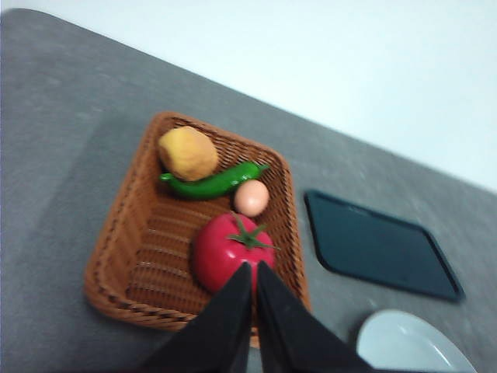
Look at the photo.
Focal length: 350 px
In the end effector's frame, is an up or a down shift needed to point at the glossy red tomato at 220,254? It's down in the gripper's frame.
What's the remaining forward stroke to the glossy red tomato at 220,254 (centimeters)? About 17.5 centimeters, forward only.
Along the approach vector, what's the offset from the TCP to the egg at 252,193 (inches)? Looks like 12.2 inches.
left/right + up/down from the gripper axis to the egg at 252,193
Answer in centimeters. Aligning the claw with the egg at 252,193 in gripper coordinates takes 0.3 centimeters to the left and 9.3 centimeters down.
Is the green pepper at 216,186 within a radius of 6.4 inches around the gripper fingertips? no
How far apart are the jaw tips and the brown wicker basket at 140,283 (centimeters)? It's 24.5 centimeters.
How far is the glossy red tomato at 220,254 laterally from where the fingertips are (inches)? Looks like 1.3 inches to the left.
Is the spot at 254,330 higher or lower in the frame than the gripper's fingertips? In the frame, the spot at 254,330 appears lower than the gripper's fingertips.
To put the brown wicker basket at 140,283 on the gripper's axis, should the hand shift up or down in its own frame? You'd move down.
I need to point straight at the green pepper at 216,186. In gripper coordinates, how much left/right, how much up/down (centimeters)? Move 5.0 centimeters to the left and 8.4 centimeters down.
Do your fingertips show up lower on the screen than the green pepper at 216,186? Yes.
